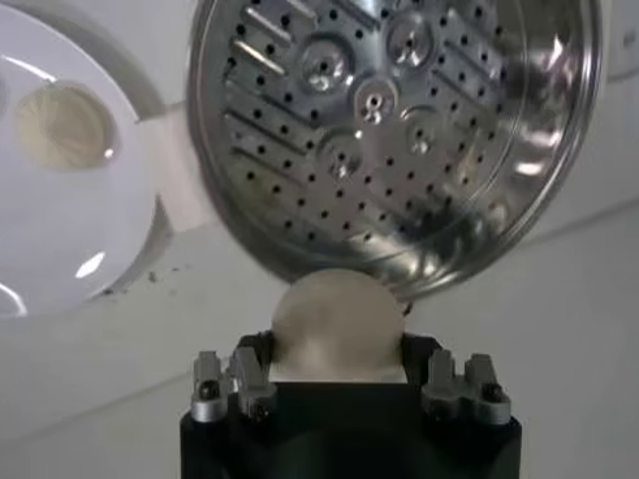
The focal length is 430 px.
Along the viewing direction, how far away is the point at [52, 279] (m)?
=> Around 0.482 m.
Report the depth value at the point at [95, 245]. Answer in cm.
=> 48.0 cm.
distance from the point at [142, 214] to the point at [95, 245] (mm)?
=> My estimate is 67 mm.
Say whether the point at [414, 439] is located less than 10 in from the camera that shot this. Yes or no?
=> Yes
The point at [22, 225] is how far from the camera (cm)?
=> Its depth is about 45.6 cm.
